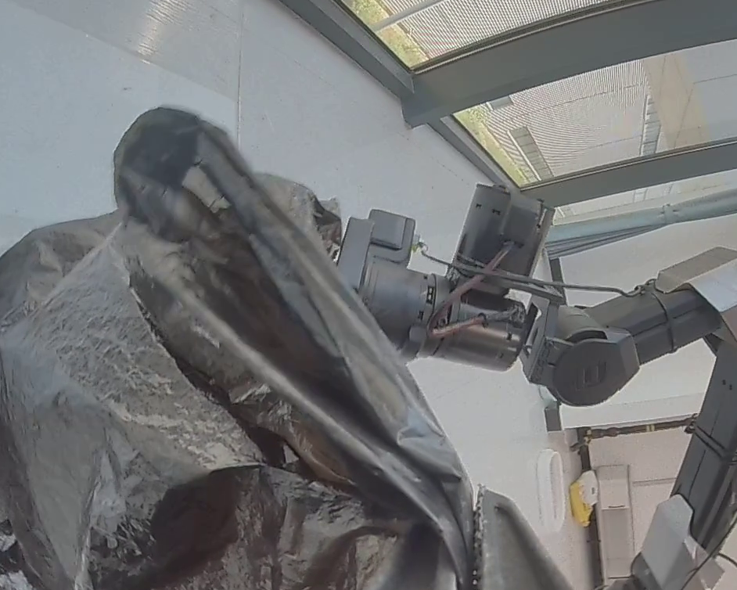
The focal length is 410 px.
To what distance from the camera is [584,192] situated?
213.7 centimetres

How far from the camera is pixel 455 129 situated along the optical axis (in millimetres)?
1437

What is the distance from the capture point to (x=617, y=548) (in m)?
2.649

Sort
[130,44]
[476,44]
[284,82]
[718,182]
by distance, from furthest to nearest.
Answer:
[718,182], [476,44], [284,82], [130,44]

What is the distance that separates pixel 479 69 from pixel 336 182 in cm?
60.5

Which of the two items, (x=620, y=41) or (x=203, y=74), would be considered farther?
(x=620, y=41)

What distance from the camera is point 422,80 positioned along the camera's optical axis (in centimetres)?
116.5

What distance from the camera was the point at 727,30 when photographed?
67.8 centimetres

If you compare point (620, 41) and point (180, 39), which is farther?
point (620, 41)

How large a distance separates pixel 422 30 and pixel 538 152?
3.846ft

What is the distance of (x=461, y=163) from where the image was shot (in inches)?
62.30

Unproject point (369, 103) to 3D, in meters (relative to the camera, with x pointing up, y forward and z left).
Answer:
(0.506, 1.028, 0.011)

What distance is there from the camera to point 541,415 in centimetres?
207.2

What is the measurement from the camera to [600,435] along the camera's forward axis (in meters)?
2.820

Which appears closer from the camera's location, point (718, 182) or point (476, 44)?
point (476, 44)

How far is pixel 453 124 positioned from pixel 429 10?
0.529 metres

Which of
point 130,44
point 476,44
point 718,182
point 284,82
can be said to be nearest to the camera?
point 130,44

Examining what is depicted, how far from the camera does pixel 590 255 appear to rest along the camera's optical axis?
2897 millimetres

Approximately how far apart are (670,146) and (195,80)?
7.634 feet

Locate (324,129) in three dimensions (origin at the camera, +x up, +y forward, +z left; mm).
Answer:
(353, 851, 104)

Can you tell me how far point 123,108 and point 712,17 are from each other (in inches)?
52.40

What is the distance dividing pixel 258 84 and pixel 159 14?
21.5 cm

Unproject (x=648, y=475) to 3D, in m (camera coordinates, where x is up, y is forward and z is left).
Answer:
(-1.473, 2.569, -2.150)
